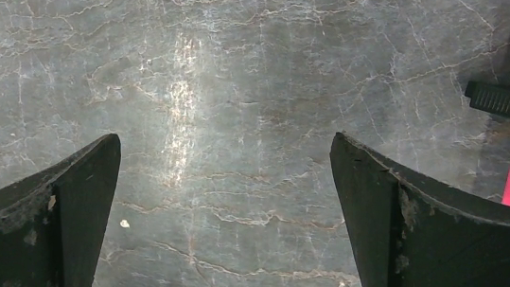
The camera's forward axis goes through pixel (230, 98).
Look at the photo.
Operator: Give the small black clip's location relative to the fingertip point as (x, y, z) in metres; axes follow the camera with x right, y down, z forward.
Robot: 0.134, -0.016, 0.023
